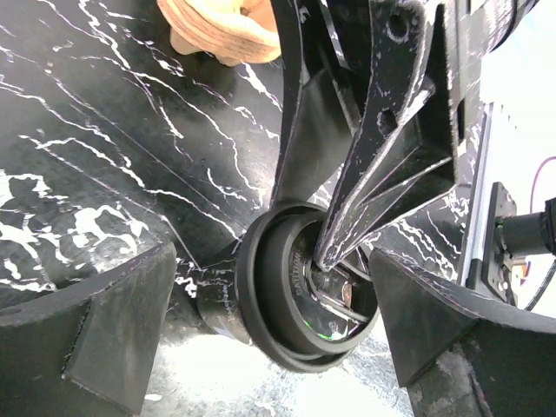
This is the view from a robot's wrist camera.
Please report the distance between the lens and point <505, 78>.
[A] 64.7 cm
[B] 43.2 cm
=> [A]
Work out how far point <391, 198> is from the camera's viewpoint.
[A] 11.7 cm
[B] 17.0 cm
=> [B]
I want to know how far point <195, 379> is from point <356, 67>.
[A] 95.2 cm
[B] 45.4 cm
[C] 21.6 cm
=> [C]
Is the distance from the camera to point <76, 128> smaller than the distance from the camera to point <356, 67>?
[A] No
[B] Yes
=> [A]
